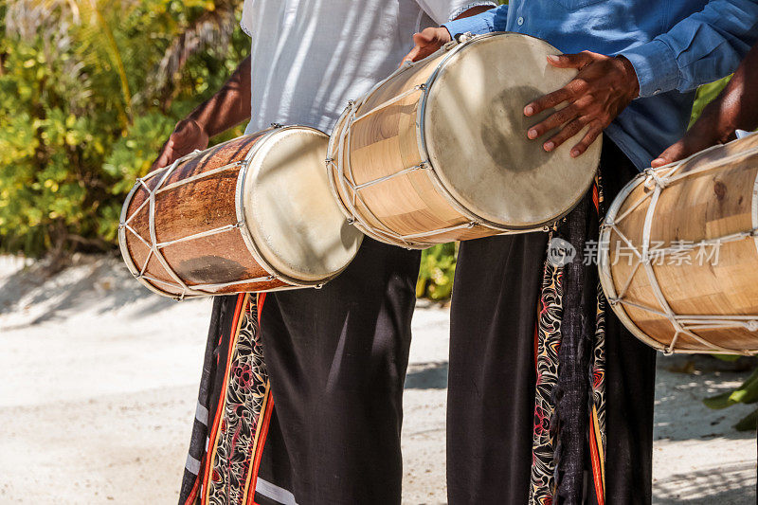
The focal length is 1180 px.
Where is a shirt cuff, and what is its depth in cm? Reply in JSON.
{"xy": [654, 67], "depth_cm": 177.9}
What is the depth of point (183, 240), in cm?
219.3
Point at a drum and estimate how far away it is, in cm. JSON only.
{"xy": [458, 147], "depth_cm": 177.1}
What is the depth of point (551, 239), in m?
1.921
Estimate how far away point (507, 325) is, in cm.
197.5
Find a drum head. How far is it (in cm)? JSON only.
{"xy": [499, 134], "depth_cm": 178.7}
